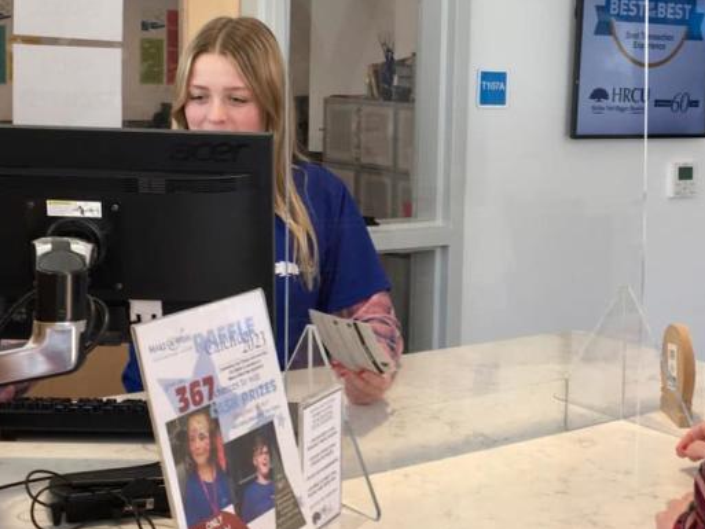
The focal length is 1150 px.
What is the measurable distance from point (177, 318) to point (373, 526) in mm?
422

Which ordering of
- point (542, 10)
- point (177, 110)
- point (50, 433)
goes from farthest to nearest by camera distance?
1. point (542, 10)
2. point (177, 110)
3. point (50, 433)

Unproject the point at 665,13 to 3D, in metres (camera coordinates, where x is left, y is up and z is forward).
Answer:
(-0.98, 0.79, 3.52)

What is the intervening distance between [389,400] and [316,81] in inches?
24.7

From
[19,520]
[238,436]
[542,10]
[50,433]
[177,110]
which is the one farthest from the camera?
[542,10]

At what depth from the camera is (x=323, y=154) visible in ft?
6.61

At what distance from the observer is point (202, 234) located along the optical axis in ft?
4.89

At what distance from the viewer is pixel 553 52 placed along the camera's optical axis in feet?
6.89

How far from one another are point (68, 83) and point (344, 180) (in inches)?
51.2

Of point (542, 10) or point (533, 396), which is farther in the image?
point (542, 10)

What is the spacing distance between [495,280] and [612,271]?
221 mm

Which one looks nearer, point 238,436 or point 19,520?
point 238,436

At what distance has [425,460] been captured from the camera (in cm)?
166

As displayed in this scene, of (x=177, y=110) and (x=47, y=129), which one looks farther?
(x=177, y=110)

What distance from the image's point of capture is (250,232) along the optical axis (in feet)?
4.99

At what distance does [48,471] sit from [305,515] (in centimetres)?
46

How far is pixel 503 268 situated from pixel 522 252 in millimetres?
61

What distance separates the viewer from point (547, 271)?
1994mm

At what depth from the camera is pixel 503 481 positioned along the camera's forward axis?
1.55 metres

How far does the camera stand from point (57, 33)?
9.92 ft

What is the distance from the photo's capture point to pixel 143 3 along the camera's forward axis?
3.12 metres

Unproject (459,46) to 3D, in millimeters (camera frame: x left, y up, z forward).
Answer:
(-206, 421, 2201)

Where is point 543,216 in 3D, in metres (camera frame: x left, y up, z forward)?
(-0.34, 0.08, 2.01)
